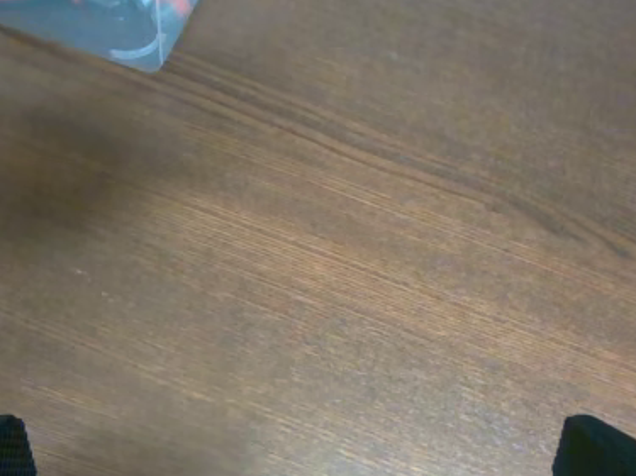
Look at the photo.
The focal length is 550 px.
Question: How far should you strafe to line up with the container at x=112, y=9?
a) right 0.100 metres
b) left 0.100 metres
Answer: b

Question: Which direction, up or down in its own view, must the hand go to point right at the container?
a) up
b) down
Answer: a

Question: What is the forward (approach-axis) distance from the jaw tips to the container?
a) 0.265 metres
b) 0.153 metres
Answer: a

